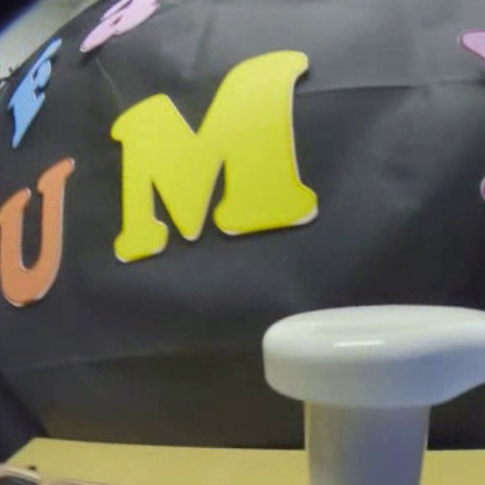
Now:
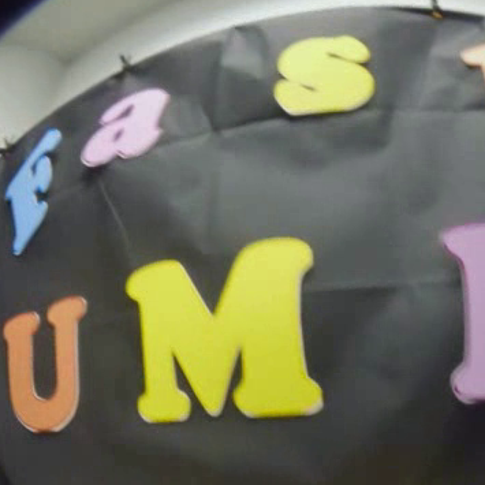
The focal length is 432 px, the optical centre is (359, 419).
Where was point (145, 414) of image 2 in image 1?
[121, 254]
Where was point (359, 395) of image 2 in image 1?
[363, 200]
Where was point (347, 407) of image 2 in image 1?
[347, 215]
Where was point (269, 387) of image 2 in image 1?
[255, 197]
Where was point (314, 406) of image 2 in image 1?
[307, 215]
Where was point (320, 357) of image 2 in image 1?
[315, 161]
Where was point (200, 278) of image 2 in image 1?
[185, 104]
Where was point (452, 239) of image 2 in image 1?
[474, 41]
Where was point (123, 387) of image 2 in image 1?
[102, 231]
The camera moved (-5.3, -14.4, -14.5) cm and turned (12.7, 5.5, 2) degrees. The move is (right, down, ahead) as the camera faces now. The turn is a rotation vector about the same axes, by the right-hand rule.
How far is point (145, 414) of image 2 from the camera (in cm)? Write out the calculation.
In image 1: (121, 254)
Lens distortion: too large to triangulate
Estimated depth ~ 72.8 cm
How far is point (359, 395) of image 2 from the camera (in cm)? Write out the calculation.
In image 1: (363, 200)
Lens distortion: too large to triangulate
Estimated depth ~ 67.9 cm
